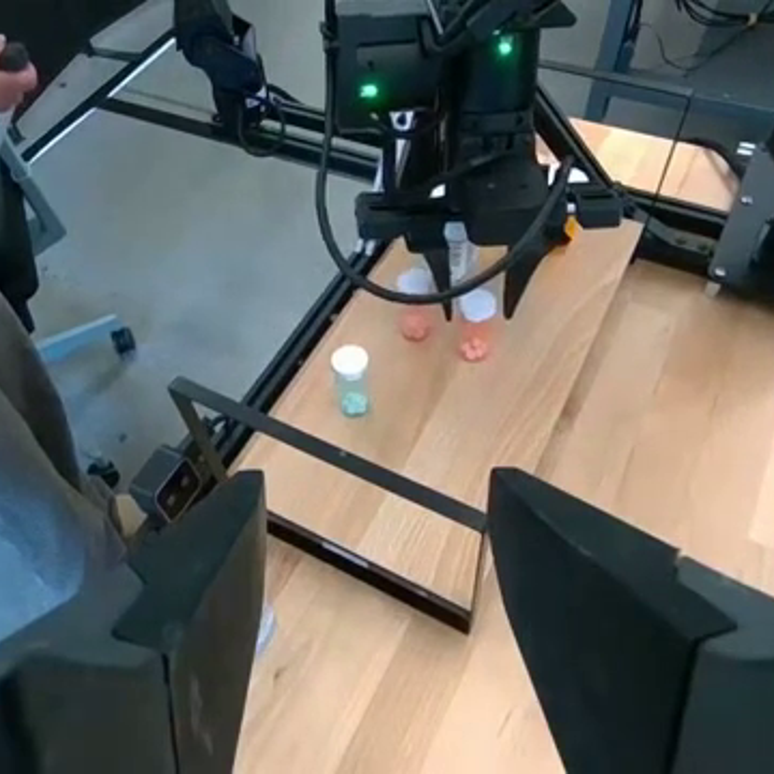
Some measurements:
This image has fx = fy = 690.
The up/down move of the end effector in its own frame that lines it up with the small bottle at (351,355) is 10.4 cm down.
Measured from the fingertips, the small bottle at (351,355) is 39.6 cm away.
